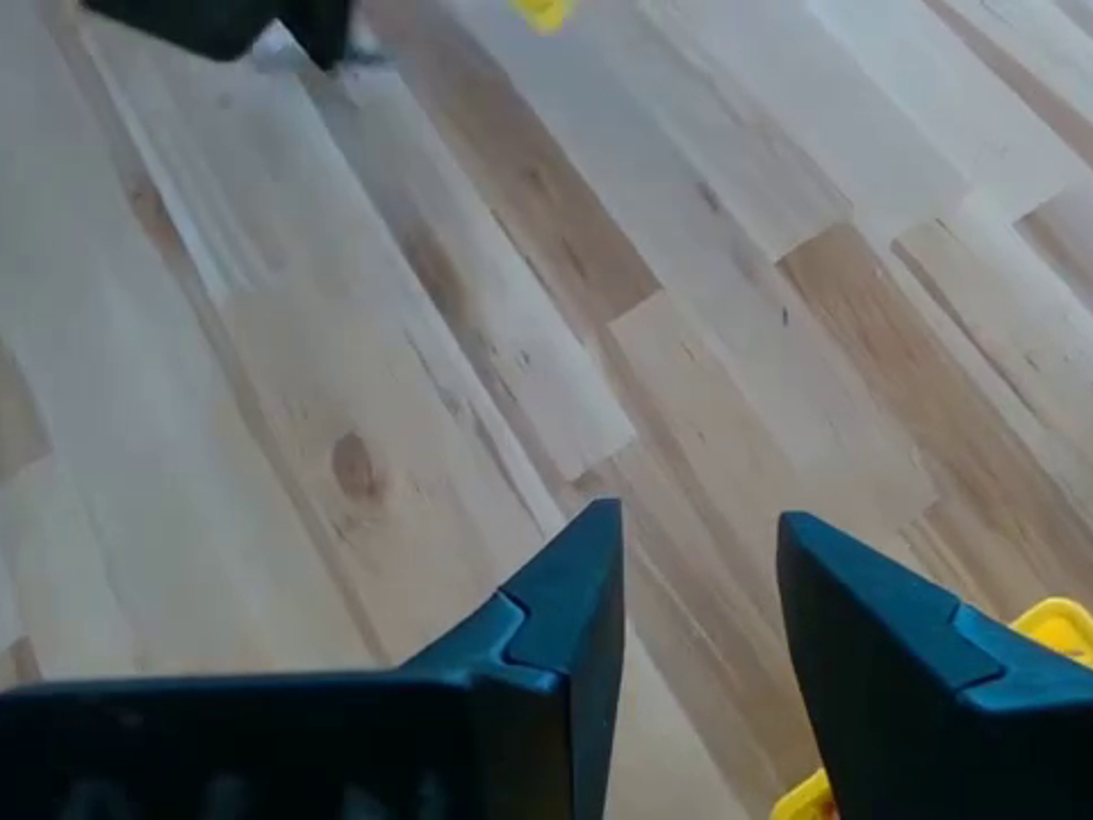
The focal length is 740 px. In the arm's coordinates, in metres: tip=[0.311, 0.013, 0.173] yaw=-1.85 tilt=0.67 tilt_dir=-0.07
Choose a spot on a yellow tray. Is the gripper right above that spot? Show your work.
Yellow tray: pixel (1057, 625)
Going straight down, the gripper lands at: (752, 594)
Error right in the image ≈ 0.092 m
Error up in the image ≈ -0.011 m
Image right, in the arm's axes = (cos(yaw), sin(yaw)) = (cos(-1.85), sin(-1.85)) = (-0.276, -0.961)
Image up, in the arm's axes = (-sin(yaw), cos(yaw)) = (0.961, -0.276)
Move = error right · image right + error up · image up = 0.092 · (-0.276, -0.961) + (-0.011) · (0.961, -0.276) = (-0.036, -0.085) m
New position = tip + move = (0.311, 0.013) + (-0.036, -0.085) = (0.275, -0.072) m
Distance to move = √((-0.036)² + (-0.085)²) = 0.092 m
Lined up (within 0.02 m)? 0.092 ≥ 0.02, so no
